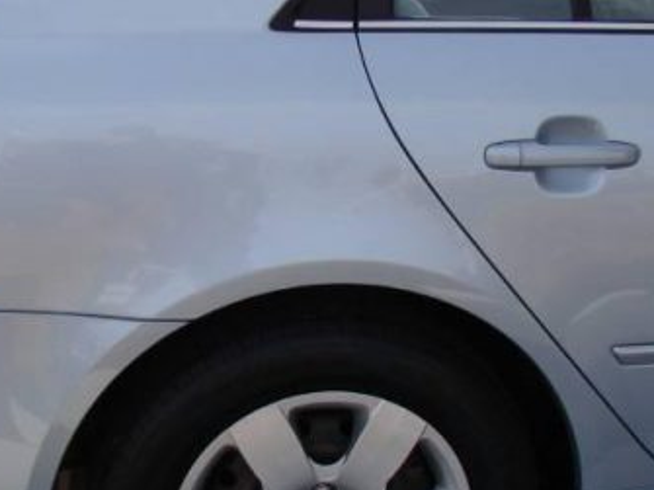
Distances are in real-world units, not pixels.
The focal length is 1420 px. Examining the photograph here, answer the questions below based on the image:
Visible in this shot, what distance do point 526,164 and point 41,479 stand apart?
100cm

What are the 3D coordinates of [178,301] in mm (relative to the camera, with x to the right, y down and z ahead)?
(-246, 94, 2348)

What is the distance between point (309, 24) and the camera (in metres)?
2.43

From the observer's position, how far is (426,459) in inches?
103

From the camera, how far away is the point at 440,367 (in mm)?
2503

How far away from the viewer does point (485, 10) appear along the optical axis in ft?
8.42

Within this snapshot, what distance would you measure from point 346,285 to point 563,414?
49cm

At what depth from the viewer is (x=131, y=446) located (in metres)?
2.42

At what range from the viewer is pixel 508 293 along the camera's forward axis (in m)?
2.50

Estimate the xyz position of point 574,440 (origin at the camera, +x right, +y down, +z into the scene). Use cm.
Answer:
(46, 36, 266)

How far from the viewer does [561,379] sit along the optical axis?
2585mm

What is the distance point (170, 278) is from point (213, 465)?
0.37m

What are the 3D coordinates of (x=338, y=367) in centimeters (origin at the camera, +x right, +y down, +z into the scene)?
(2, 21, 245)

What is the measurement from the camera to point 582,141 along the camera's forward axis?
98.2 inches

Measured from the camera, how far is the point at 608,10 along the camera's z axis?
2.63 m
